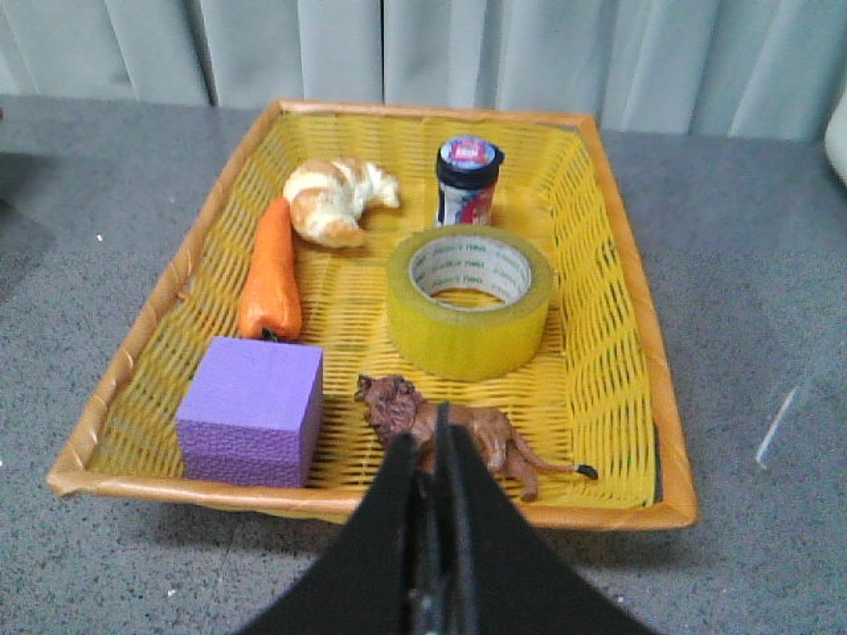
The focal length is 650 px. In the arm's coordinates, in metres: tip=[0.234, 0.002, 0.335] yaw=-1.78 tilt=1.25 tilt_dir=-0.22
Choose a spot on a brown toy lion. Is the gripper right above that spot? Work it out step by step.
Brown toy lion: pixel (487, 431)
Spot straight below the gripper: below the picture
Offset right in the picture ≈ 0.031 m
Offset up in the picture ≈ 0.157 m
Picture right, in the arm's axes = (cos(yaw), sin(yaw)) = (cos(-1.78), sin(-1.78)) = (-0.208, -0.978)
Picture up, in the arm's axes = (-sin(yaw), cos(yaw)) = (0.978, -0.208)
Move = offset right × picture right + offset up × picture up = 0.031 × (-0.208, -0.978) + 0.157 × (0.978, -0.208) = (0.147, -0.063) m
Goal = tip + move = (0.234, 0.002) + (0.147, -0.063) = (0.381, -0.061) m
Length of the move = √(0.147² + (-0.063)²) = 0.160 m
Lined up (within 0.02 m)? 0.160 ≥ 0.02, so no
